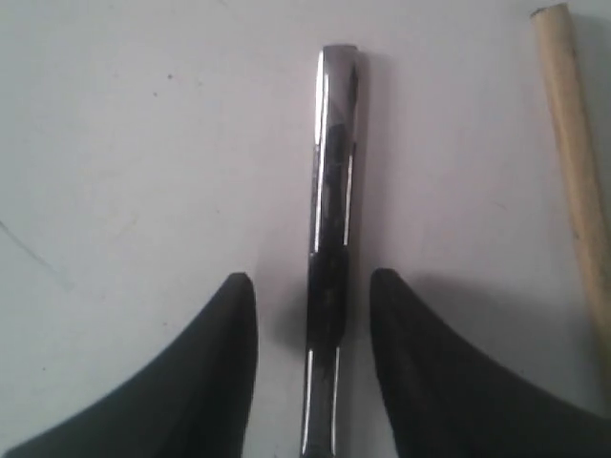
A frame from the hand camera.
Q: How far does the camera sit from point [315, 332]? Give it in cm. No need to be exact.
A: approx. 13 centimeters
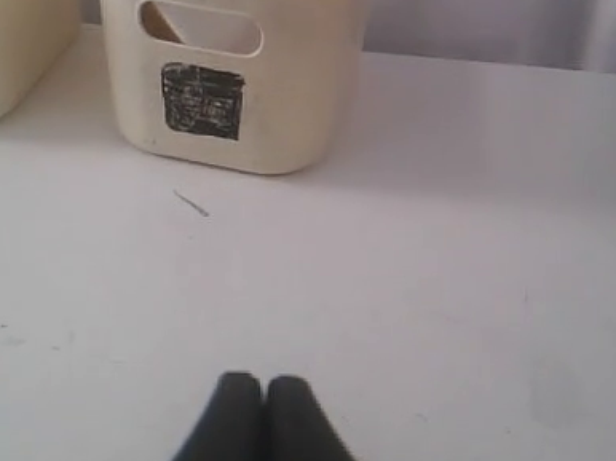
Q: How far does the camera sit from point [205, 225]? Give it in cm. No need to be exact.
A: approx. 50 centimeters
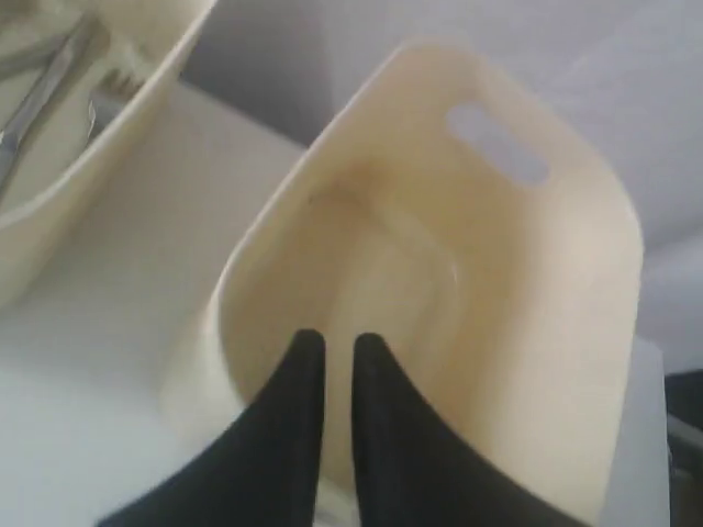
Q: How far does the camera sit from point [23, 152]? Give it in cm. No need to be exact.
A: approx. 31 centimeters
